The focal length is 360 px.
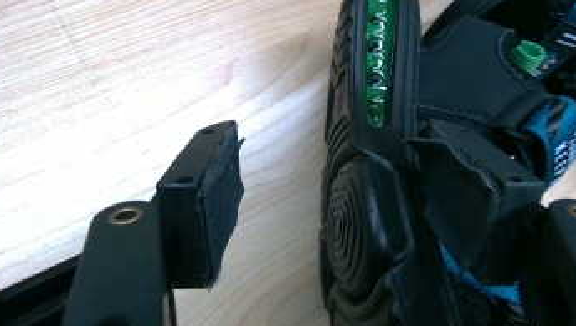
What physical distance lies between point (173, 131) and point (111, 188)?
0.039 metres

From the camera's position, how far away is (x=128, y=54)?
0.200m

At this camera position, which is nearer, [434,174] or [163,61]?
[434,174]

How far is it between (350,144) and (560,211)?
57 millimetres

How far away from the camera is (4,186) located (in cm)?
16.6

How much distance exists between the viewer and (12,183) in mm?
167

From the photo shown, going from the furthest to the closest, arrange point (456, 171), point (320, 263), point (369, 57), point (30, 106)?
1. point (30, 106)
2. point (320, 263)
3. point (369, 57)
4. point (456, 171)

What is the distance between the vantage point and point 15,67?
188 millimetres

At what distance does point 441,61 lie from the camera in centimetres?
15.6

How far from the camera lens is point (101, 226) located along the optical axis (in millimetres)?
71

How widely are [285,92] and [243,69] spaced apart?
1.08 inches

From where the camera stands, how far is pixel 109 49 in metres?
0.200

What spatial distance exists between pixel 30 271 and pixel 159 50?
0.403ft

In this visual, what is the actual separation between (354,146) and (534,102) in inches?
2.96

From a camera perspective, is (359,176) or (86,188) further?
(86,188)

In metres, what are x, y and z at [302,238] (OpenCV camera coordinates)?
(0.007, 0.036, 0.174)

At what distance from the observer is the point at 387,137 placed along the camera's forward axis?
112 millimetres

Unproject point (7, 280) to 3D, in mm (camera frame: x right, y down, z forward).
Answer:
(-113, 47, 152)

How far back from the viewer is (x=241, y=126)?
0.193 m

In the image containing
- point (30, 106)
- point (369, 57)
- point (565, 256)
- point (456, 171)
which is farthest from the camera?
point (30, 106)

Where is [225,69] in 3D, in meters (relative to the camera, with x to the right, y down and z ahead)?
(-0.035, -0.053, 0.205)

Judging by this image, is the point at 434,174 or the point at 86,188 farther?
the point at 86,188

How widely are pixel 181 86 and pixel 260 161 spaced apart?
6.0cm
